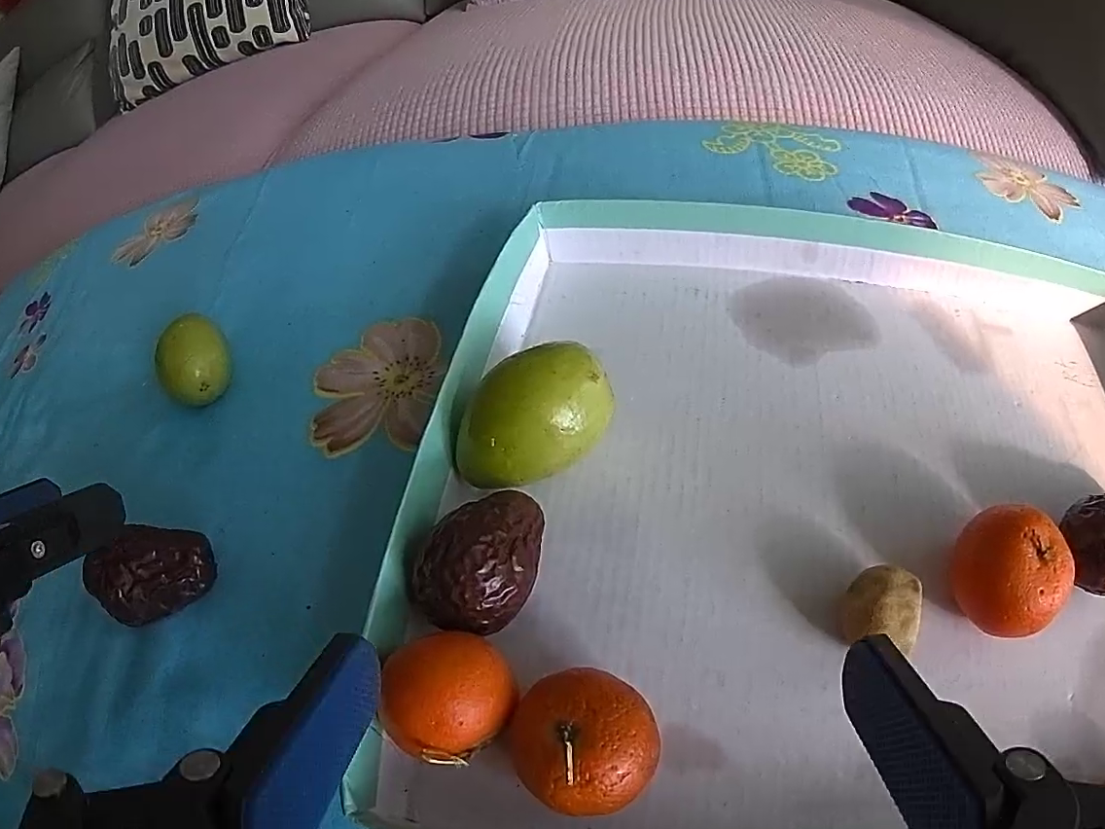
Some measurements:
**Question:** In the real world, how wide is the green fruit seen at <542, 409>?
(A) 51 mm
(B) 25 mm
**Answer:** (A) 51 mm

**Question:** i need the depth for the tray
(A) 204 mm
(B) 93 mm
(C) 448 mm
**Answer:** (A) 204 mm

